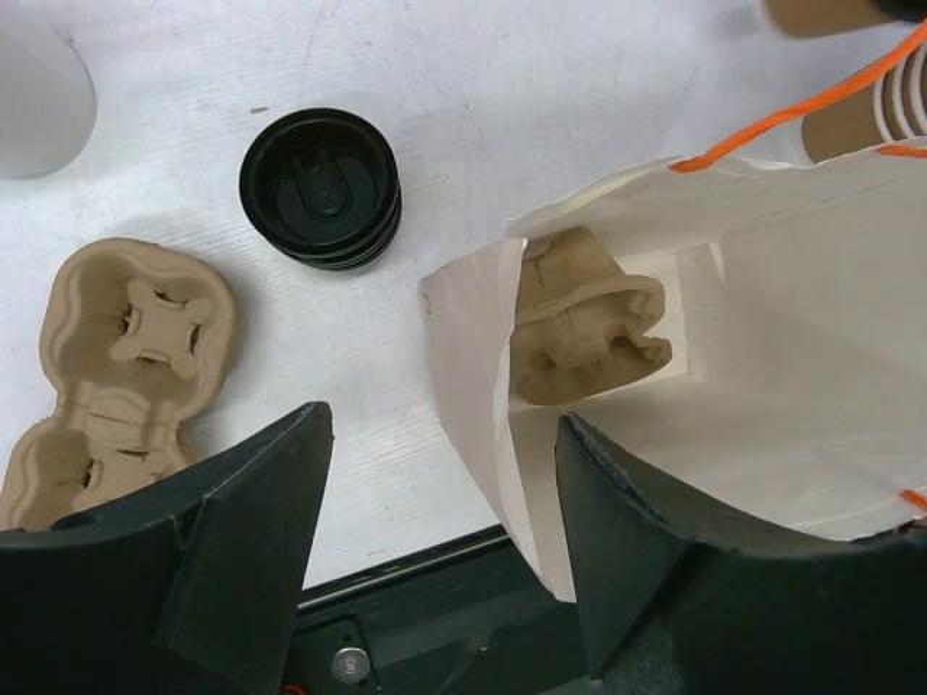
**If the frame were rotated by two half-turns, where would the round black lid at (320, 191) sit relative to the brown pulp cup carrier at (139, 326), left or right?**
Right.

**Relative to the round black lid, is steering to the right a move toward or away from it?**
Away from.

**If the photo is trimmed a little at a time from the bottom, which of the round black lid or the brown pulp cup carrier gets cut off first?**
The brown pulp cup carrier.

